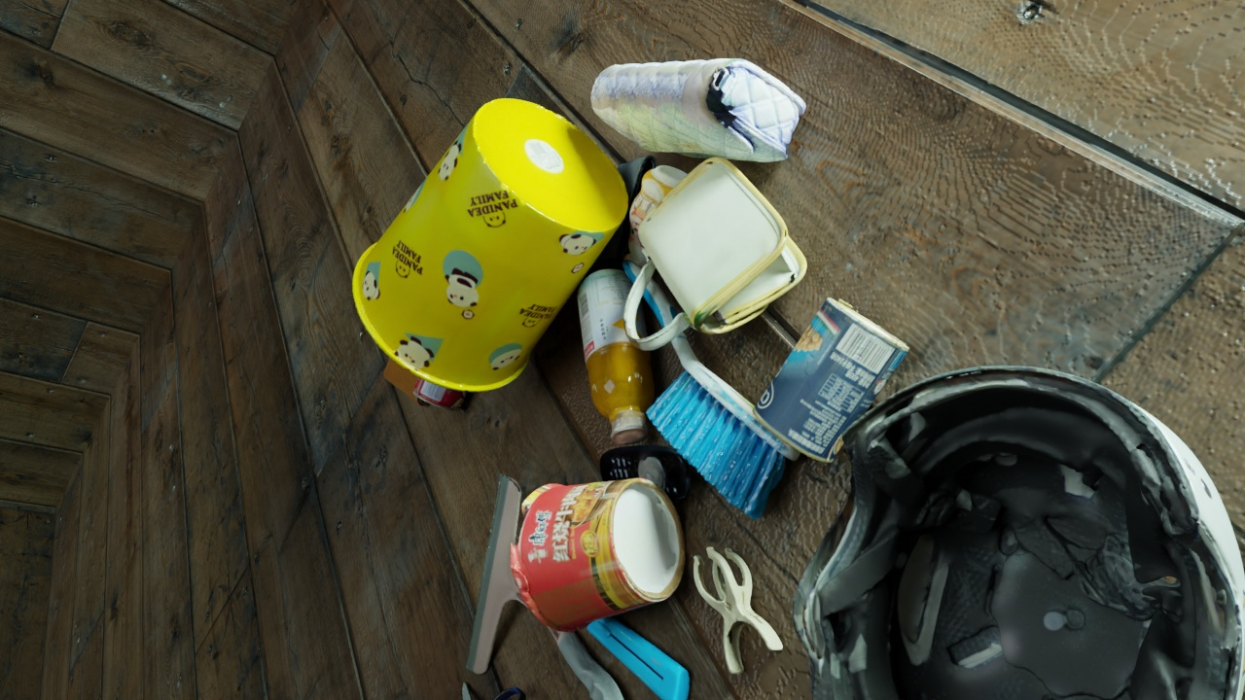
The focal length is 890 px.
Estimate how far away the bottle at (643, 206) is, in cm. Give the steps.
Edges: (669, 165), (626, 259)
True size ~ 10.8 cm
Size in the image = sqrt((669 - 626)**2 + (259 - 165)**2) = 103 px
Depth = focal length * true size / size in the image = 890 * 10.8 / 103 = 93.3 cm
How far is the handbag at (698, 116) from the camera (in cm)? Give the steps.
Edges: (590, 97), (802, 115)
True size ~ 21.0 cm
Size in the image = sqrt((802 - 590)**2 + (115 - 97)**2) = 213 px
Depth = focal length * true size / size in the image = 890 * 21.0 / 213 = 87.7 cm
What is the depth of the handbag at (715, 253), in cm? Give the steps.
Edges: (626, 333), (776, 209)
True size ~ 18.4 cm
Size in the image = sqrt((776 - 626)**2 + (333 - 209)**2) = 195 px
Depth = focal length * true size / size in the image = 890 * 18.4 / 195 = 84.0 cm
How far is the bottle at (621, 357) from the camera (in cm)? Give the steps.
Edges: (601, 270), (632, 444)
True size ~ 18.2 cm
Size in the image = sqrt((632 - 601)**2 + (444 - 270)**2) = 177 px
Depth = focal length * true size / size in the image = 890 * 18.2 / 177 = 91.5 cm
